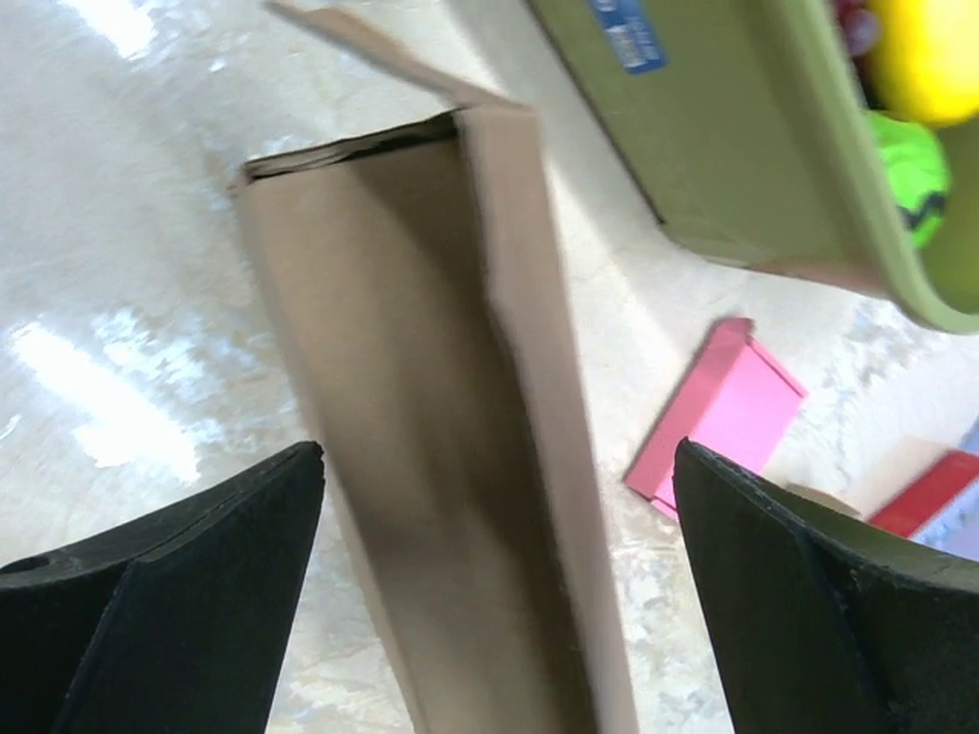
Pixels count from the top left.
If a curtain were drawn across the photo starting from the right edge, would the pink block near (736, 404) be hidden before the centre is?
yes
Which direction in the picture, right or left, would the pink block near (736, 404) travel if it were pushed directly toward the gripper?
left
